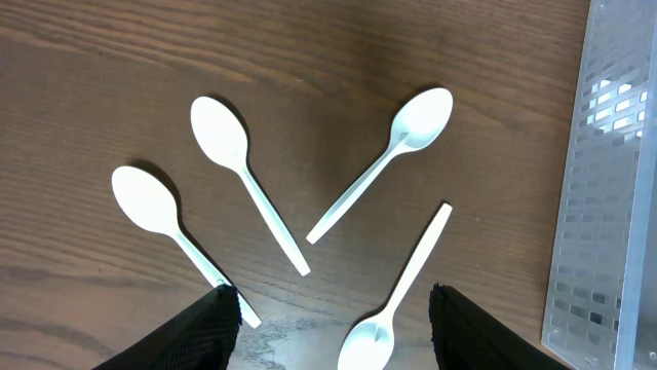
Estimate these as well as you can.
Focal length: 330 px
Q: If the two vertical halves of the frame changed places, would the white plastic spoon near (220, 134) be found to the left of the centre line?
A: no
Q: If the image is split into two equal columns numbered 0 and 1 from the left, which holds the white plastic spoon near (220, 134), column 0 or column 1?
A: column 0
